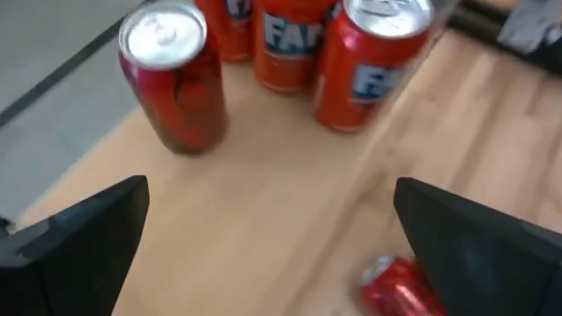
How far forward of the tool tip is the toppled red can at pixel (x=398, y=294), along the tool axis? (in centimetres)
15
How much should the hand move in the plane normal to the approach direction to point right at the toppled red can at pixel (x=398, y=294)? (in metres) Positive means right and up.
(0.14, -0.20)
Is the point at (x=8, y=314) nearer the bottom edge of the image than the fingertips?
yes
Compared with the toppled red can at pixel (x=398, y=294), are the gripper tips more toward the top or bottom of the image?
top
